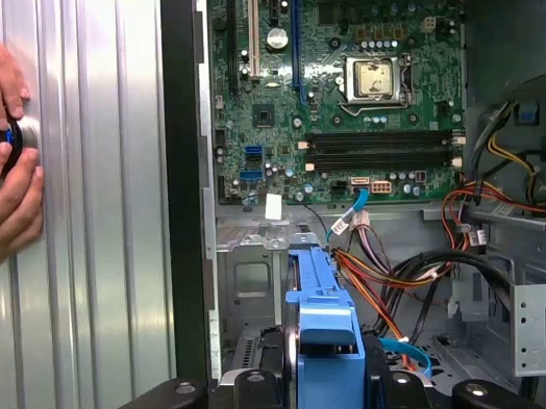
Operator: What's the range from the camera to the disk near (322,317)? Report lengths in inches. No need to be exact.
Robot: That's 5 in.
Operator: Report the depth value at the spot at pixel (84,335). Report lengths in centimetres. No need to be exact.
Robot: Roughly 43 cm from the viewpoint.
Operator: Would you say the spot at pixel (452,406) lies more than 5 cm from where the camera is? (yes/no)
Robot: yes
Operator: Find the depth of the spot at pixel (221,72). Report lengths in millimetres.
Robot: Roughly 396 mm from the viewpoint.
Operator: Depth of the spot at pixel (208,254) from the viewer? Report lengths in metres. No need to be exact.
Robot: I'd estimate 0.26 m.
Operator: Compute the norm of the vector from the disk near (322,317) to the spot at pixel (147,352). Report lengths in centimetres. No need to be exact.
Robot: About 35 cm.
